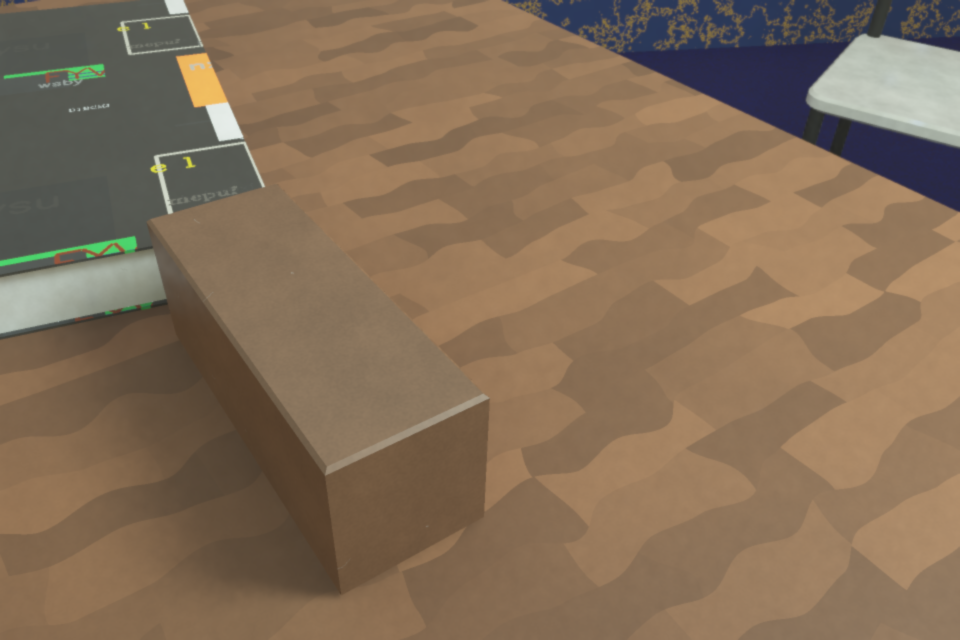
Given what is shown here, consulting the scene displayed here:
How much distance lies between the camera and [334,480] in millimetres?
169

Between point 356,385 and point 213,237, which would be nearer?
point 356,385

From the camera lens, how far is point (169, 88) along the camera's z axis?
356 millimetres

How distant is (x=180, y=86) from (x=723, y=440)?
27.0 centimetres

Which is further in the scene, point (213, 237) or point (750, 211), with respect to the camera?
point (750, 211)

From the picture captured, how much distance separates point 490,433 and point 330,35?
1.055ft

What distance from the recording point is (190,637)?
0.185 meters

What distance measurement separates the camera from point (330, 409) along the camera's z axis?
0.179 metres

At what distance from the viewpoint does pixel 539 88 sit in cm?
42.5

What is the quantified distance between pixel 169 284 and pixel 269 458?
6.8 centimetres

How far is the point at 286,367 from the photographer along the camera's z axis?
190 millimetres

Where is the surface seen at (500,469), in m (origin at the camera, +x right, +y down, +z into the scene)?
(0.006, 0.041, 0.225)

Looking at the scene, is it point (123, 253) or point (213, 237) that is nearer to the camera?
point (213, 237)

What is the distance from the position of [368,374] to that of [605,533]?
74 mm

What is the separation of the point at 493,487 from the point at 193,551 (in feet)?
0.252

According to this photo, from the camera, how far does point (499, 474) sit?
0.735ft

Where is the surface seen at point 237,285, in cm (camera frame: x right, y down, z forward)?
(-6.3, -0.9, 21.3)

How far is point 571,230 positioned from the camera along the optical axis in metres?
0.320

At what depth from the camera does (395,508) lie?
0.613 ft

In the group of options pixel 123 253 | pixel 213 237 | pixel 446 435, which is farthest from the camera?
pixel 123 253

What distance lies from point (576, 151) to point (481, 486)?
21.0 cm

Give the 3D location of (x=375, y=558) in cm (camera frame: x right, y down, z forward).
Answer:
(-2.4, 5.6, 19.3)

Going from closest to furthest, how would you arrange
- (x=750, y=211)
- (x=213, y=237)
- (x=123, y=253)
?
1. (x=213, y=237)
2. (x=123, y=253)
3. (x=750, y=211)
